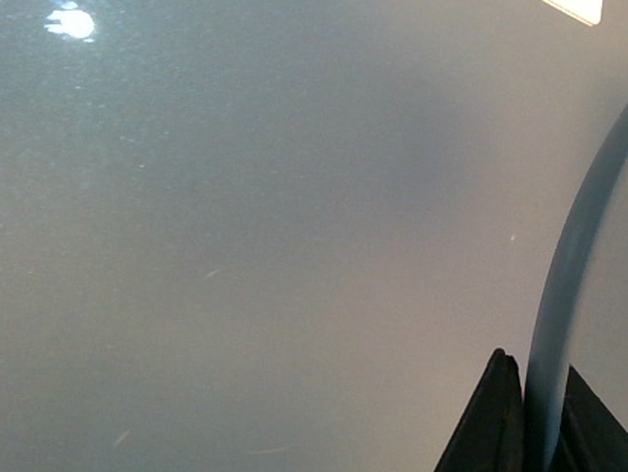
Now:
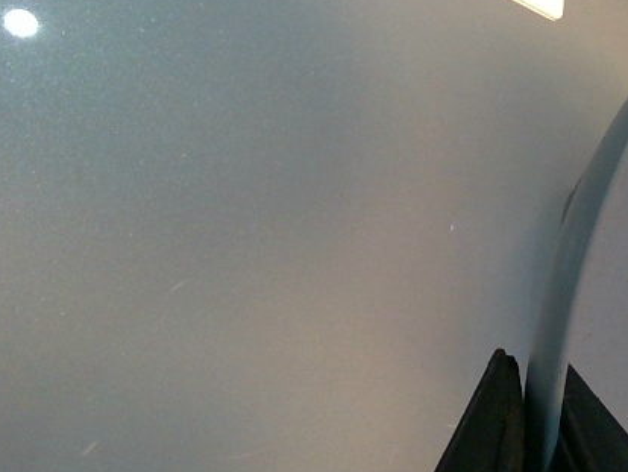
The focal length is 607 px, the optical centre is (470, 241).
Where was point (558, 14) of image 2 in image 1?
[596, 19]
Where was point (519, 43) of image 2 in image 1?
[556, 48]
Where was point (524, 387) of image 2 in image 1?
on the gripper
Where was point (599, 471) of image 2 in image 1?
on the gripper
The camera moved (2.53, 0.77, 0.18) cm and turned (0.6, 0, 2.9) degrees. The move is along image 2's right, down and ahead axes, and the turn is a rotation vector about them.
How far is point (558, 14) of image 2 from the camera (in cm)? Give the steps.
In image 1: (596, 19)
Lens distortion: small
Without the rotation = (596, 19) rotated by (-0.6, 0, -2.9) degrees = (584, 20)
Parallax in x = 584 − 558 = 26 px
Pixels from centre = 584 − 470 = 114 px
Depth = (focal length × move right − pixels from centre × move ahead) / parallax = (607 × 2.53 − 114 × 0.18) / 26 = (1535.71 − 20.52) / 26 = 1515.19 / 26 = 58.3 cm
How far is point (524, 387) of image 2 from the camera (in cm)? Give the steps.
In image 1: it moves with the camera, so can't triangulate
Depth by eye ≈ 8.8 cm
